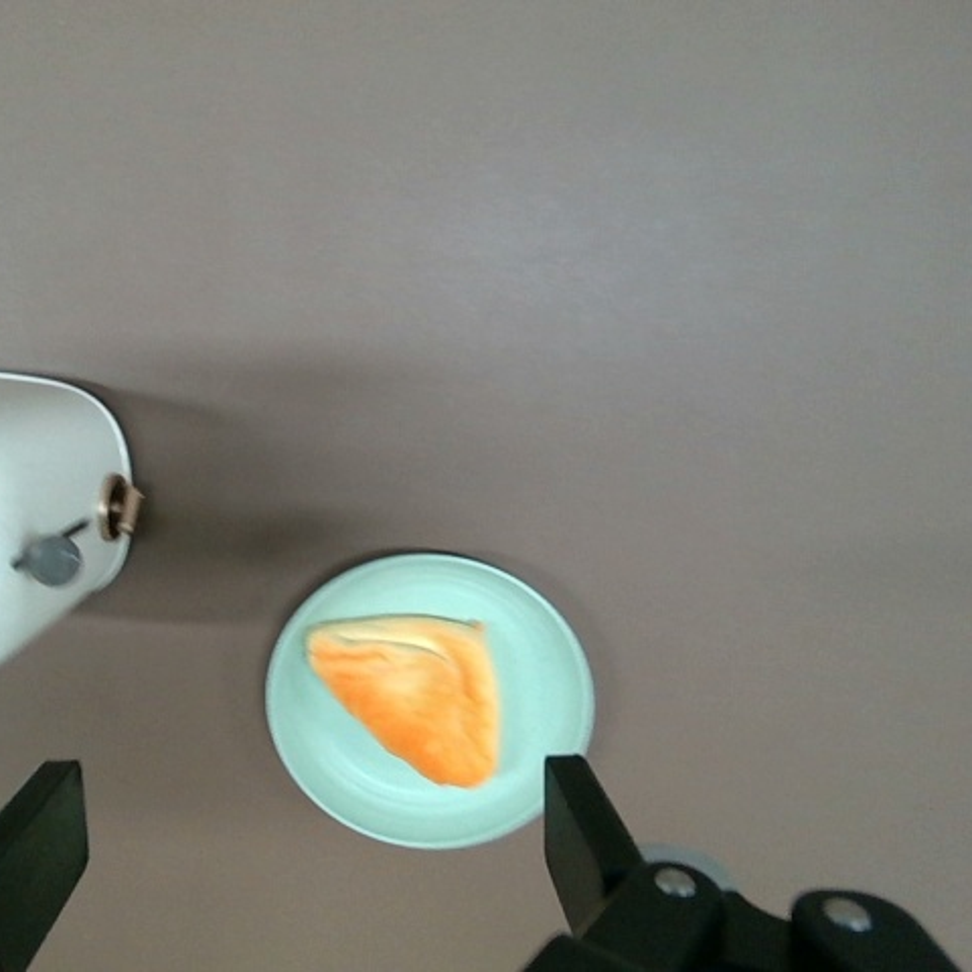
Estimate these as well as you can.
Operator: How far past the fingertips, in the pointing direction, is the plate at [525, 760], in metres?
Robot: Roughly 0.328m ahead of the tips.
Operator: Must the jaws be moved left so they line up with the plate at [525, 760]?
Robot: No
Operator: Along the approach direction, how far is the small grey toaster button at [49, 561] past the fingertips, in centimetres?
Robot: 19.3cm or so.
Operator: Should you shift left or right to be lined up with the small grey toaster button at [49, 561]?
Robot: Should be left.
